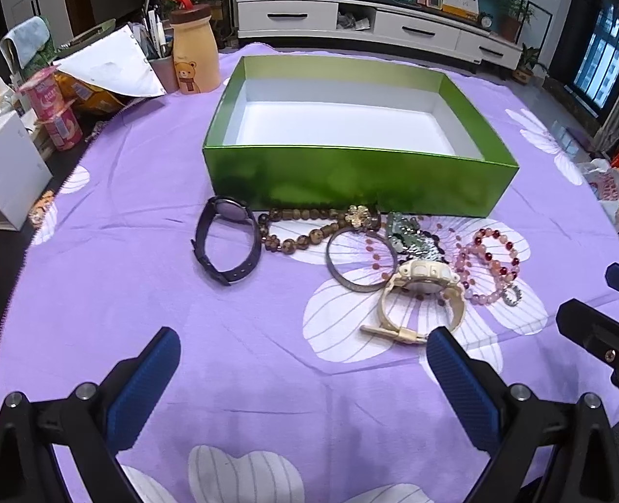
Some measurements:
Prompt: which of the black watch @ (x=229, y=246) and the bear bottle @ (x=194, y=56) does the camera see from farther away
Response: the bear bottle

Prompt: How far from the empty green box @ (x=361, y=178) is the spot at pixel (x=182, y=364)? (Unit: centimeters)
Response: 19.8 cm

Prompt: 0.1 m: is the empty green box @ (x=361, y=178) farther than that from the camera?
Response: yep

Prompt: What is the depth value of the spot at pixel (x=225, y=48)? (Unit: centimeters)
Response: 158.0 cm

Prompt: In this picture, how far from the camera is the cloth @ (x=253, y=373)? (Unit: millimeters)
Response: 190 mm

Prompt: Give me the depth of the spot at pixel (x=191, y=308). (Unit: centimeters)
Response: 21.2 cm

